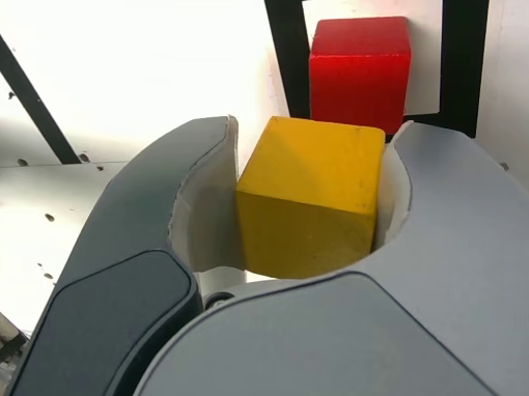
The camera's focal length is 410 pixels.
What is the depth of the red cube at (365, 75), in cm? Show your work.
Physical size ~ 4.0 cm
Endpoints: (309, 75), (409, 75)
Apparent size = 409 - 309 = 100 px
Depth = focal length * physical size / apparent size = 410 * 4.0 / 100 = 16.4 cm
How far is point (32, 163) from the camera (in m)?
0.330
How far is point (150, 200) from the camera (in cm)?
8.6
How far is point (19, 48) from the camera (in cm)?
25.7
